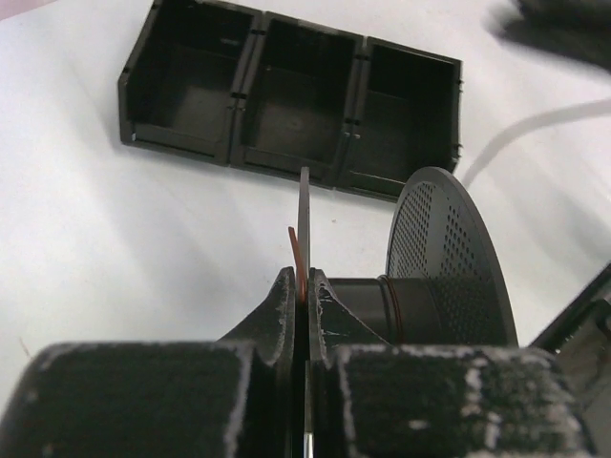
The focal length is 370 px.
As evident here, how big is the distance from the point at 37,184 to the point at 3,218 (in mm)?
48

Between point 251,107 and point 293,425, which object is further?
point 251,107

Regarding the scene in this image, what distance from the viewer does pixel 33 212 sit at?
39.8 centimetres

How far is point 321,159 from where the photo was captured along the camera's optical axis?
463 millimetres

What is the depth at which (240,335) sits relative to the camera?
0.271 feet

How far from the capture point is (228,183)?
1.443ft

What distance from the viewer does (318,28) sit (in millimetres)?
431

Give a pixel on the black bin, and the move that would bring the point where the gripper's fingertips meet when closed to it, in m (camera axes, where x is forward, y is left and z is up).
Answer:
[285,94], offset (0.338, 0.028, 0.197)

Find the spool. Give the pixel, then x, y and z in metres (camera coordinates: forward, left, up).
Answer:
(447, 249), at (0.159, -0.059, -0.008)

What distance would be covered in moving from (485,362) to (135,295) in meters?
0.407

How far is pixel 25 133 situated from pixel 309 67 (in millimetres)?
348

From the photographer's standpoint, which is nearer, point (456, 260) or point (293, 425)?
point (293, 425)

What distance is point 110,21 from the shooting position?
0.490m

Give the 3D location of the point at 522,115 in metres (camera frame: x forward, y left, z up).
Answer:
(0.537, -0.311, 0.168)

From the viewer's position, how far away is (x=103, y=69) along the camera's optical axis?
1.526 ft

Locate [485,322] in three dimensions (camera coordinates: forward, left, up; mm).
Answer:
(129, -61, -31)

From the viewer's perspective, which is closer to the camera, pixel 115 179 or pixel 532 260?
pixel 115 179

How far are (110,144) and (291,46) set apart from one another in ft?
0.814

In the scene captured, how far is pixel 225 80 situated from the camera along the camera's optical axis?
0.482 metres
